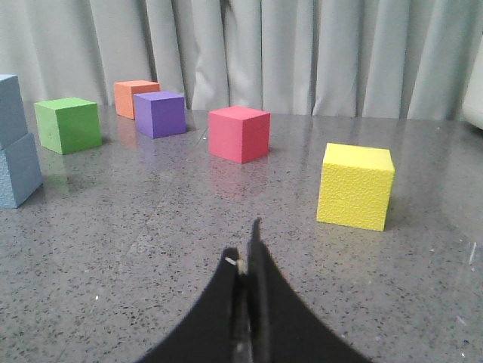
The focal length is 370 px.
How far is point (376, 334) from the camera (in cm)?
22.7
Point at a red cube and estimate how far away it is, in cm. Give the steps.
Pixel: (238, 128)
Edge pixels: (209, 134), (269, 134)
Size in pixels = 269 - 209 = 60 px
True size ≈ 8.3 cm
Distance = focal length · true size / size in pixels = 370 · 8.3 / 60 = 51.2 cm
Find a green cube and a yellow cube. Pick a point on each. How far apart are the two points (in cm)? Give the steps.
Green cube: pixel (68, 121), depth ≈ 50.0 cm
Yellow cube: pixel (358, 173), depth ≈ 32.4 cm
Difference across the image ≈ 33.9 cm
Depth difference = 50.0 - 32.4 = 17.6 cm
Distance = √(difference across the image² + depth difference²) = √(33.9² + 17.6²) = 38.2 cm
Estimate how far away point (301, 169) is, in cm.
47.8
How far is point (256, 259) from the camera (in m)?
0.102
